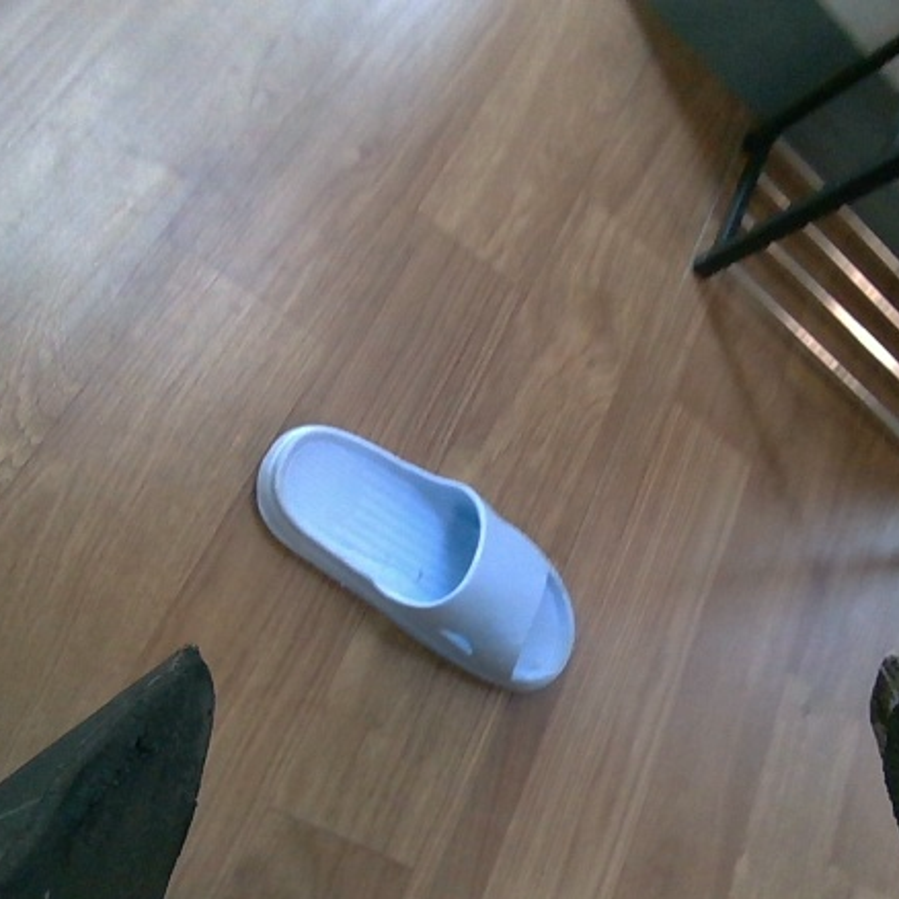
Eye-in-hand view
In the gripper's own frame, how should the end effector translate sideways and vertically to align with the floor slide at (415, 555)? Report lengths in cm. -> 3.9 to the left, 22.7 down
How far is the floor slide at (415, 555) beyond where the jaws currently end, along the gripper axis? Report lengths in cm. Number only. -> 37.0
